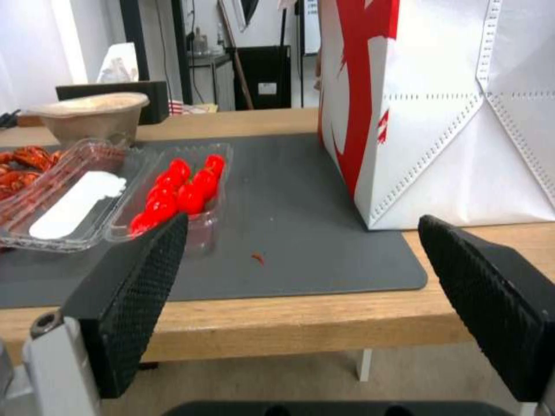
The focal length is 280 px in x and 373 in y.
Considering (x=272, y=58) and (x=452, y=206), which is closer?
(x=452, y=206)

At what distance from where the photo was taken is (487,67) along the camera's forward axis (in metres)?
0.237

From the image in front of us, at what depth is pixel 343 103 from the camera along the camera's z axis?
31.9 cm

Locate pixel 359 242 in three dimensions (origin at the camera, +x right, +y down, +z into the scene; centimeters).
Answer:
(7.5, 2.5, 26.5)

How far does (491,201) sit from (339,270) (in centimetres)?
17.1

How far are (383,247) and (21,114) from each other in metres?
0.965

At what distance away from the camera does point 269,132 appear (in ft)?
2.008

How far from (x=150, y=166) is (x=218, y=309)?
0.800 ft

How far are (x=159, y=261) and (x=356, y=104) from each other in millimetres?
239

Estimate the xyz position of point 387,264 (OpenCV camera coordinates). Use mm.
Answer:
(91, 36, 238)

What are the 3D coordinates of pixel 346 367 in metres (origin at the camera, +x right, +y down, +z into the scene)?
(0.267, 0.481, 1.118)

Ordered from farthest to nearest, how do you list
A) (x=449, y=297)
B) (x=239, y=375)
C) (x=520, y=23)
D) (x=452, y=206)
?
(x=239, y=375)
(x=452, y=206)
(x=520, y=23)
(x=449, y=297)

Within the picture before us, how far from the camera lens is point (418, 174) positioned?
0.261 metres

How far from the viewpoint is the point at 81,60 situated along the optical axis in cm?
75.0

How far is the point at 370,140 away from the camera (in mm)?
259

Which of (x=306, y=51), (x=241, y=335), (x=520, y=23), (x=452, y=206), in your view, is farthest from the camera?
(x=306, y=51)

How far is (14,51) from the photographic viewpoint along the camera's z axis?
705 mm

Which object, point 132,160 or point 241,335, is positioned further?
point 132,160

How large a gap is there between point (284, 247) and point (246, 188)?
129 mm

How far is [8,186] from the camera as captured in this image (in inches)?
12.72

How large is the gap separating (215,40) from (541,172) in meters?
2.681

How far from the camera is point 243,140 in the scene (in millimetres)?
568

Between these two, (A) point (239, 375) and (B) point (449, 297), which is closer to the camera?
(B) point (449, 297)
